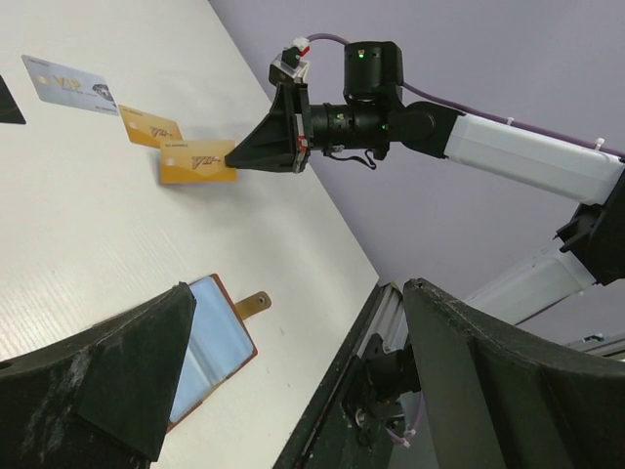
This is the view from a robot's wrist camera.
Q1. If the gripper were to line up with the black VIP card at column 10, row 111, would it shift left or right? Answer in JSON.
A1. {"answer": "left"}

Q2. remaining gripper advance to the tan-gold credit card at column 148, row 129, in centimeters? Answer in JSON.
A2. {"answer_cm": 32.3}

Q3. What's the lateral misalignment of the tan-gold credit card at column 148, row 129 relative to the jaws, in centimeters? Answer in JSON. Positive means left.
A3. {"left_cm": 19.8}

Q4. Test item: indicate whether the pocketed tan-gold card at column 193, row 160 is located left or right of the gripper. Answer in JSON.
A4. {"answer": "left"}

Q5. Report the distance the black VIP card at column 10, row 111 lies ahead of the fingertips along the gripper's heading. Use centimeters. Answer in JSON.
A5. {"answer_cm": 21.9}

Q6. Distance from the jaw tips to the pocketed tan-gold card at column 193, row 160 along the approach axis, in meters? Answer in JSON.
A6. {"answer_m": 0.275}

